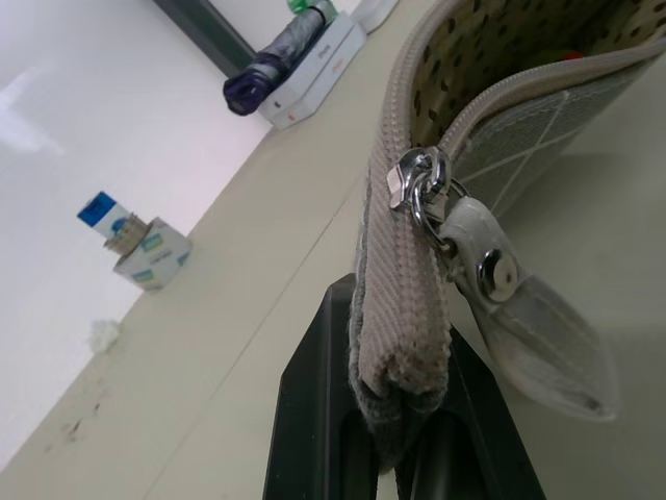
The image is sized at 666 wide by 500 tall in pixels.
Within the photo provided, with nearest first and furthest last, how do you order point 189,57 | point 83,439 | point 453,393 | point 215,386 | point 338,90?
point 453,393
point 215,386
point 83,439
point 338,90
point 189,57

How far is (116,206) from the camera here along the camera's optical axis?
19.73 inches

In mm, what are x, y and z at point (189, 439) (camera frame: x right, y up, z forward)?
(-93, -122, 265)

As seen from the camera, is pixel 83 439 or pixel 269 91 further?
pixel 269 91

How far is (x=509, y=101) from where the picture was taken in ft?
0.307

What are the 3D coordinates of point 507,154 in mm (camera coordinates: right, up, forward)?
(48, 27, 112)

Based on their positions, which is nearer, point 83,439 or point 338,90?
point 83,439

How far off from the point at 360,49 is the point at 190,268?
40.0 cm

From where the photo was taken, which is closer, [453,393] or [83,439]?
[453,393]

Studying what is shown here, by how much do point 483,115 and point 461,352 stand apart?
0.054 m

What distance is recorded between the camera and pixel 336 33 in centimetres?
59.5

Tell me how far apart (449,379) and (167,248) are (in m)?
0.514

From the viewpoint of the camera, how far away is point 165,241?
1.713ft

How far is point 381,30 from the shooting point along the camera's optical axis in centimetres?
59.1

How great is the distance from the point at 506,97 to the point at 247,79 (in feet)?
1.691

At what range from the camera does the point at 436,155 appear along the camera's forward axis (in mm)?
67

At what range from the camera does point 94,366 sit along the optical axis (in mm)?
533

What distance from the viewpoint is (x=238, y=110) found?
0.563m

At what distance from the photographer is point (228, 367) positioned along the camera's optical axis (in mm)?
289

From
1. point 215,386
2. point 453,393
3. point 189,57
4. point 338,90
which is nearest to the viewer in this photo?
point 453,393

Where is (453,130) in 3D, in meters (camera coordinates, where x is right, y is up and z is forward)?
(0.025, 0.026, 0.086)

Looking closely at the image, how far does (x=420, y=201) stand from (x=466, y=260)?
0.039 ft

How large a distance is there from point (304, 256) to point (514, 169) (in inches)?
8.11
